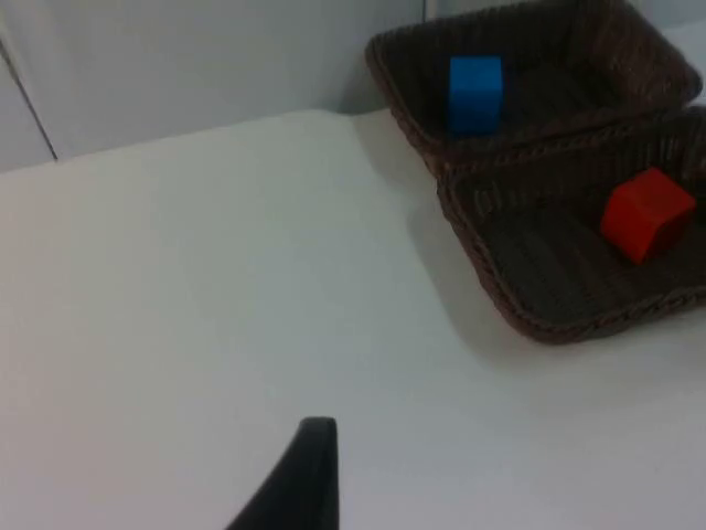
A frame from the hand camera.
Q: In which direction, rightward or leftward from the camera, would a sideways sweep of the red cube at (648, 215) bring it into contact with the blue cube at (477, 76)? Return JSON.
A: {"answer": "leftward"}
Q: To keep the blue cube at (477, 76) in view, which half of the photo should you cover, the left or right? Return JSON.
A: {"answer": "left"}
